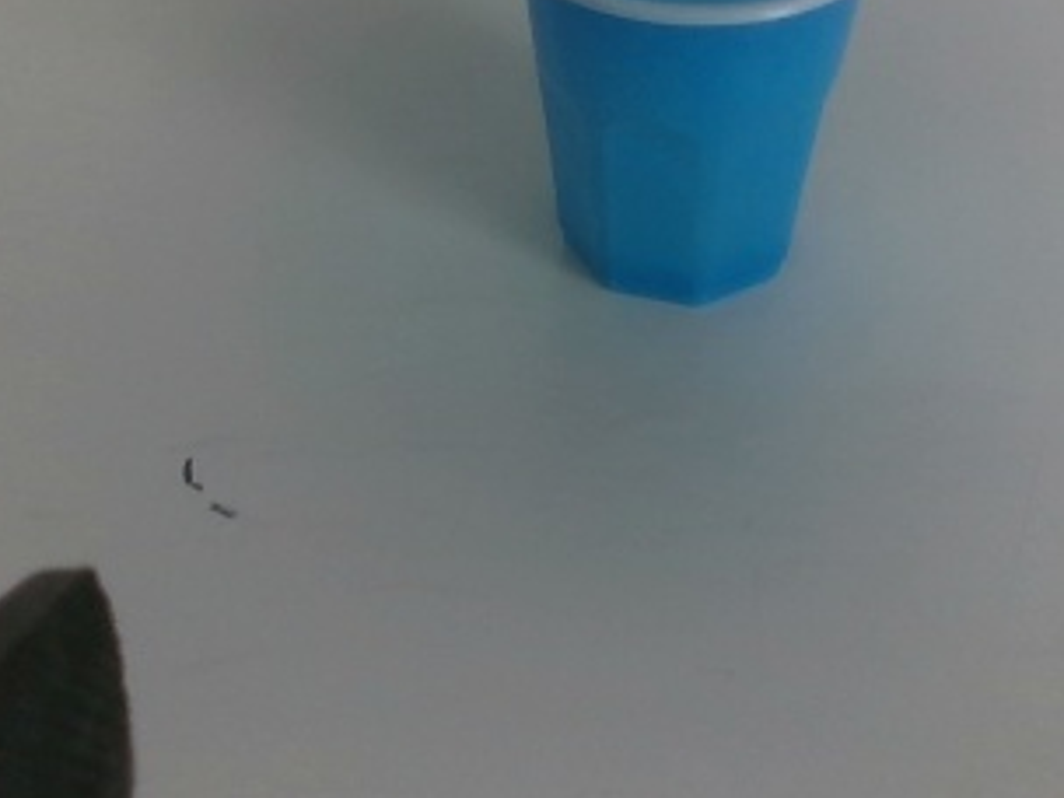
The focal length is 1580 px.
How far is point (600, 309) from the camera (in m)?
0.322
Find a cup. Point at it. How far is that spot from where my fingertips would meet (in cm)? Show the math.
Where the fingertips would meet: pixel (634, 647), depth ≈ 11.9 cm
Cup: pixel (694, 47), depth ≈ 26.9 cm
Ahead = object depth − fingertip depth = 26.9 − 11.9 = 15.0 cm
Right of the fingertips ≈ 1.5 cm
Down from the fingertips ≈ -6.6 cm
Distance = √(ahead² + right² + down²) = √(15.0² + 1.5² + (-6.6)²) = 16.5 cm
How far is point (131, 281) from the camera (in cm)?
33.1
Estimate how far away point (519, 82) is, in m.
0.385
